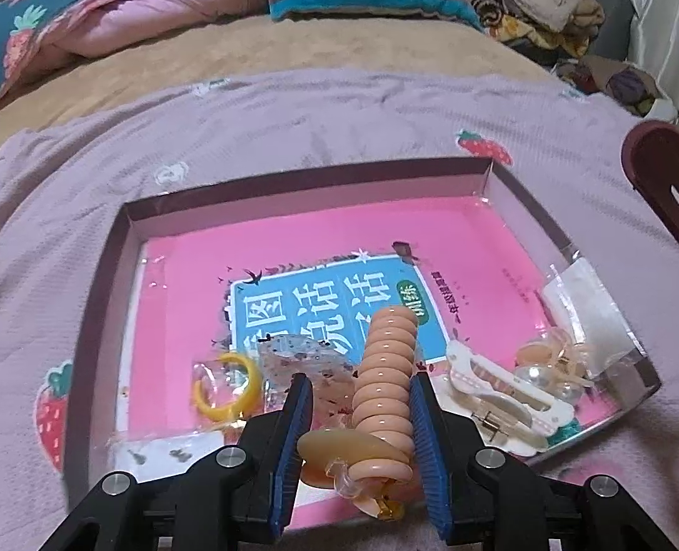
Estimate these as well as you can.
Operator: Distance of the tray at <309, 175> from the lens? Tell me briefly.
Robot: Depth: 28.1 centimetres.
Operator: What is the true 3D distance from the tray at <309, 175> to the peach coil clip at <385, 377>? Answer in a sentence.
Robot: It comes to 20.0 centimetres.
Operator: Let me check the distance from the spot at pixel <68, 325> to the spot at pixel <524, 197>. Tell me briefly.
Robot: Straight line: 34.6 centimetres.
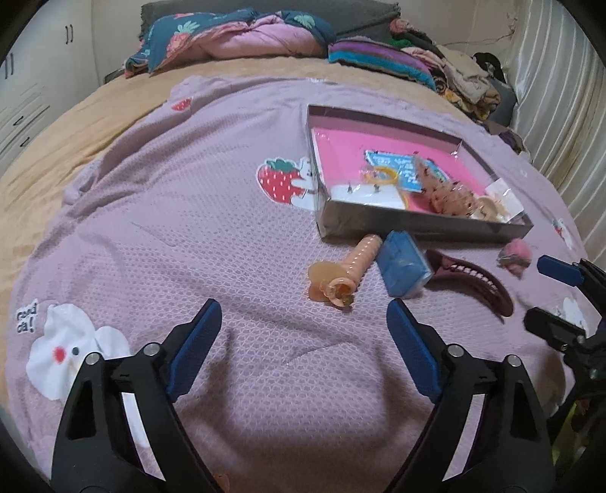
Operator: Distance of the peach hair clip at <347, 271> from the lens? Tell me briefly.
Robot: Depth: 15.4 centimetres.
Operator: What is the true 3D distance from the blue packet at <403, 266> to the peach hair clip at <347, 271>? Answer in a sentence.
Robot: It comes to 4.0 centimetres.
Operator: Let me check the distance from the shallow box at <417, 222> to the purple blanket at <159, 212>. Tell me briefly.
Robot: Straight line: 23.1 centimetres.
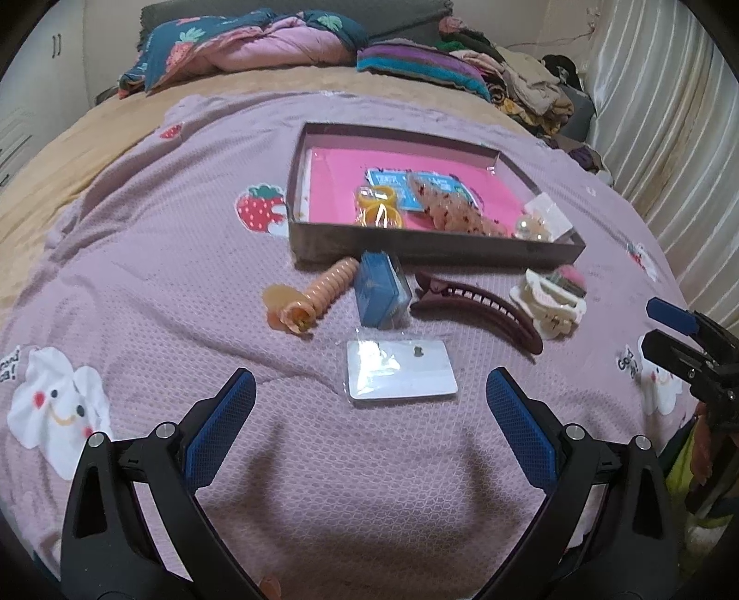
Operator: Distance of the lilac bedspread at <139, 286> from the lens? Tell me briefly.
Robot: Depth: 16.6 centimetres.
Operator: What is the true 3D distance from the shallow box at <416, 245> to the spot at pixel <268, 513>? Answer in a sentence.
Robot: It comes to 19.9 centimetres.
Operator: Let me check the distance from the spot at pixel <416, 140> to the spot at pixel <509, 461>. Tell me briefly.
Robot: Straight line: 39.0 centimetres.
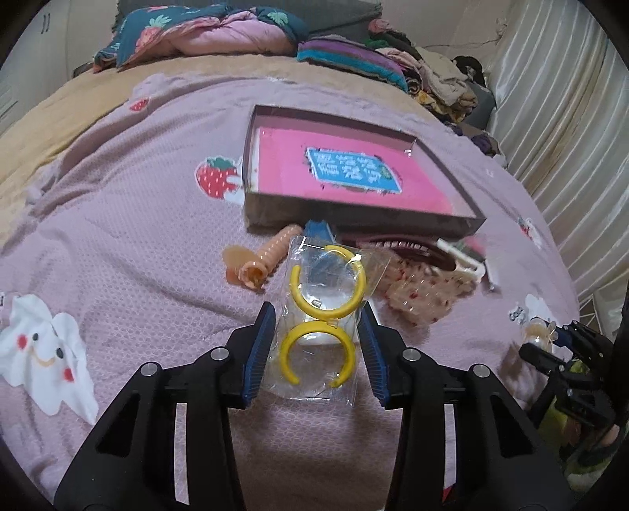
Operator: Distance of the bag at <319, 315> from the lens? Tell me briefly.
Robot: Depth: 10.1 centimetres.
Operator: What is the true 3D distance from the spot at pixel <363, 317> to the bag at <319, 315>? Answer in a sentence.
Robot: It comes to 2.0 centimetres.
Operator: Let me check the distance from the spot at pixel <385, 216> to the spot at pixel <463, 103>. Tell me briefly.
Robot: Straight line: 190.6 centimetres.
